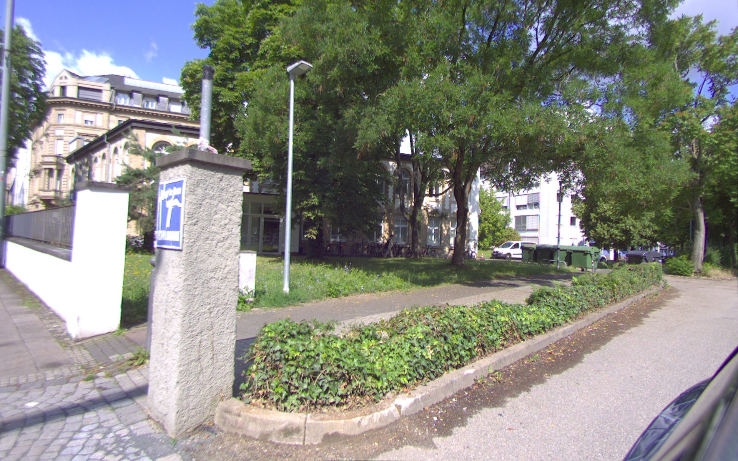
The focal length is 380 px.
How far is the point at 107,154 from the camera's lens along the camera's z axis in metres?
27.3

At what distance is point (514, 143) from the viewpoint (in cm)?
875

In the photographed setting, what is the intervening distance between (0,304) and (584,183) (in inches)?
622

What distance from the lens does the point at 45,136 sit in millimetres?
47097

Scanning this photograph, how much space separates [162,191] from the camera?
16.7 m

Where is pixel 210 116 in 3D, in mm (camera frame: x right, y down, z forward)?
(-1216, -834, 3013)

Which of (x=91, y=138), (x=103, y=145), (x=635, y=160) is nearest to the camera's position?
(x=635, y=160)

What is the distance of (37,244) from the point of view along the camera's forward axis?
27.0ft

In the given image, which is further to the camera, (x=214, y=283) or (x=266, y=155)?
(x=266, y=155)

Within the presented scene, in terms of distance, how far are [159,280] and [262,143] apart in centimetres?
645

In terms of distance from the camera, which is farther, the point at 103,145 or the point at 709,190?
the point at 103,145

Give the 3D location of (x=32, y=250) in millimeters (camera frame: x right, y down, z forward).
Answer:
(-7273, 520, 8363)

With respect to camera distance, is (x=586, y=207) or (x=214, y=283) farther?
(x=586, y=207)

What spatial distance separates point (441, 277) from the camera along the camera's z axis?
11.7 meters

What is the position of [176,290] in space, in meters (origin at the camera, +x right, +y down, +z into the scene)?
(-3.58, 1.19, 7.28)

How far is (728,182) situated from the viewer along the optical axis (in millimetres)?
21651

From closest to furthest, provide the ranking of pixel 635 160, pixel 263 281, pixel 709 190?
pixel 263 281
pixel 635 160
pixel 709 190

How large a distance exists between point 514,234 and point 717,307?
4447cm

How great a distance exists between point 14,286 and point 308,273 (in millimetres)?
7079

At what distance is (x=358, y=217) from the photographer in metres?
14.3

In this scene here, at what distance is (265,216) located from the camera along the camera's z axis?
2425 cm

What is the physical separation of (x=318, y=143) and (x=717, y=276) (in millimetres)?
22641

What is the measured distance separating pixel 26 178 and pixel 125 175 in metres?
61.7
